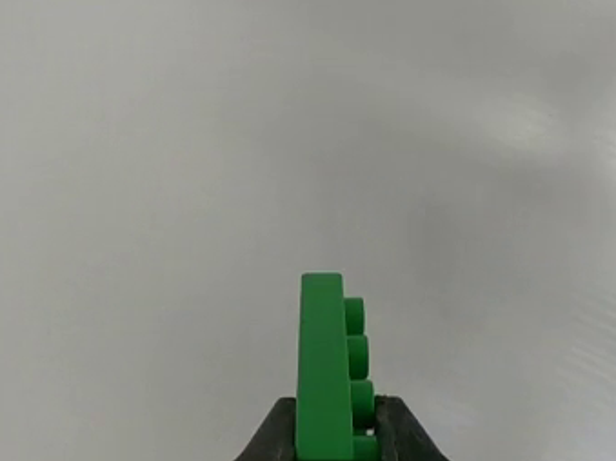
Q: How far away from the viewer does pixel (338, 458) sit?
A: about 111 mm
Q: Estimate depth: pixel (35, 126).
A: about 359 mm
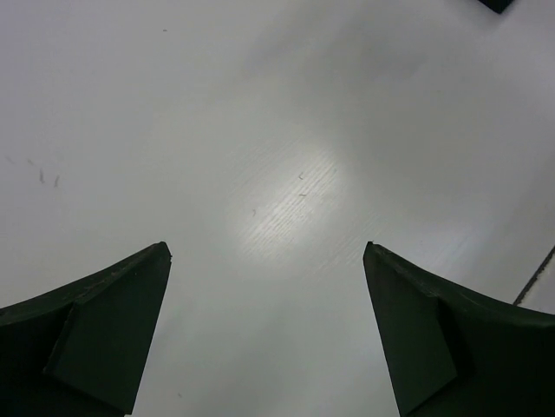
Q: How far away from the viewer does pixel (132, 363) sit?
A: about 113 mm
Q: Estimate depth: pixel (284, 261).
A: about 379 mm
